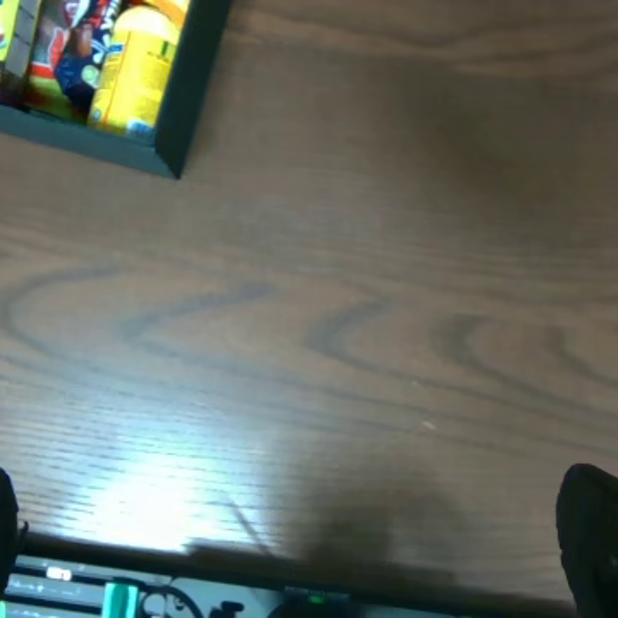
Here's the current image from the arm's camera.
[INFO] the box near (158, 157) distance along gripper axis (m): 0.287
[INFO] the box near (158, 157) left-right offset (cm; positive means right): -7.7
